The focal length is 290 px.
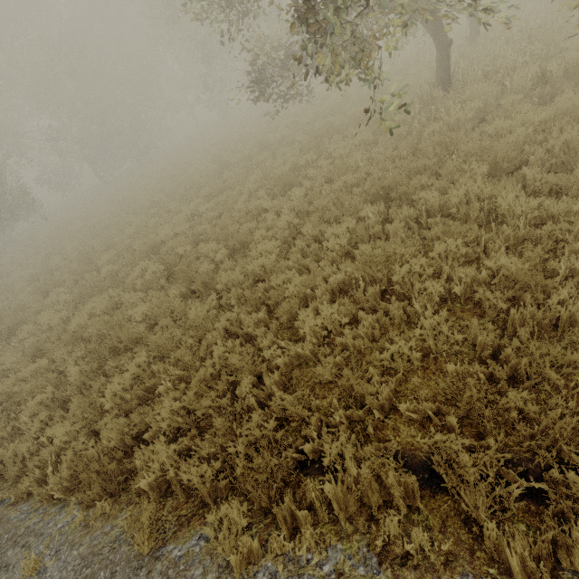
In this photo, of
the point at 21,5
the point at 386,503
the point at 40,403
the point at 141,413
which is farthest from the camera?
the point at 21,5

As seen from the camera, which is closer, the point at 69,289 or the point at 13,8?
the point at 69,289

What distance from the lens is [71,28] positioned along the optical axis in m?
24.6

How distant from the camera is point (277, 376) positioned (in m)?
4.09

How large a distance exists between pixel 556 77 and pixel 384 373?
880cm

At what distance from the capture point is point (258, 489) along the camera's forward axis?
3.07 meters

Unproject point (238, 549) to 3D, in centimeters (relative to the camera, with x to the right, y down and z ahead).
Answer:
(-48, 245, 273)

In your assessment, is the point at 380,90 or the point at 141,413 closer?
the point at 141,413

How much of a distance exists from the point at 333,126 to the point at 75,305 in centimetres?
1109

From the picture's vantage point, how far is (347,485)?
287cm

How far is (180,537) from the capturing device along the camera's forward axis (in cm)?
306

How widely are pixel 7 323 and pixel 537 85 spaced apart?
1689 cm

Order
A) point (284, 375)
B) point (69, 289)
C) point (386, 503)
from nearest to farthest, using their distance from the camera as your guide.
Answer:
point (386, 503)
point (284, 375)
point (69, 289)

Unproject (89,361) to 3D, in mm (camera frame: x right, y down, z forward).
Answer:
(-4207, 1510, 6078)

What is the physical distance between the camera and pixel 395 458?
3098mm

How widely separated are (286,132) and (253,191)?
647 cm

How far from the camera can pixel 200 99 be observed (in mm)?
29250

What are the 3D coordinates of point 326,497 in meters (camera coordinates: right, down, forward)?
(0.39, 2.19, 3.05)

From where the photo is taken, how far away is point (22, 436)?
19.2 feet

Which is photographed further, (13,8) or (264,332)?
(13,8)

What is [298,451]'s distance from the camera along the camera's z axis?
11.6 feet
